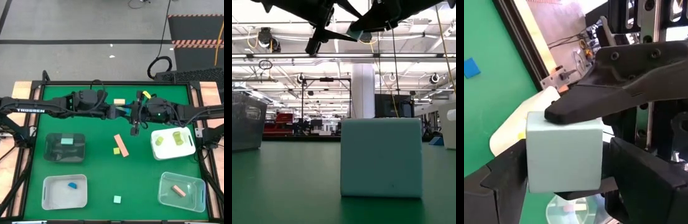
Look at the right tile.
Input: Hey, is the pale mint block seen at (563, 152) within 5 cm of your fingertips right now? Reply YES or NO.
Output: YES.
